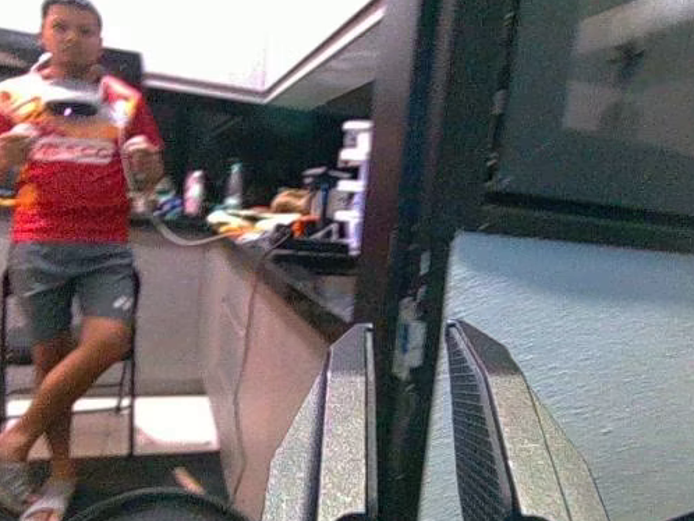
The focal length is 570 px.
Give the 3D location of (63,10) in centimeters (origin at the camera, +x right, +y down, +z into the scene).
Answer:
(-73.6, -64.9, 148.1)

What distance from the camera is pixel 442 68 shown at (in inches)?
16.37

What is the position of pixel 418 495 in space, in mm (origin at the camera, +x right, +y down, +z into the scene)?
(59, 192, 459)

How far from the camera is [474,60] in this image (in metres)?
0.417

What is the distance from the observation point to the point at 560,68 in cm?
45.3

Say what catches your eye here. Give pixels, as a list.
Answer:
- person (68,202)

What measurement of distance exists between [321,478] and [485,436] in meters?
0.026

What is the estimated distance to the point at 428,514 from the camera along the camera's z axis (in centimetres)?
46.4

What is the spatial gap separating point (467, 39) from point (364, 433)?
15.51 inches

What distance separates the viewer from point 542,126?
453 mm

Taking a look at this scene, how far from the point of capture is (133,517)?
642mm

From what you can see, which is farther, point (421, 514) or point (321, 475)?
point (421, 514)

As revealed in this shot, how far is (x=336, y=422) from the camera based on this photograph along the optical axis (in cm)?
7.7

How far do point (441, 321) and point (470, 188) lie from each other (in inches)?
4.09

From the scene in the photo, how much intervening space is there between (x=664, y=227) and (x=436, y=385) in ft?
0.848

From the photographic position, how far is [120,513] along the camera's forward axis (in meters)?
0.641

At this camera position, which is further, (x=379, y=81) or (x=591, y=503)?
(x=379, y=81)
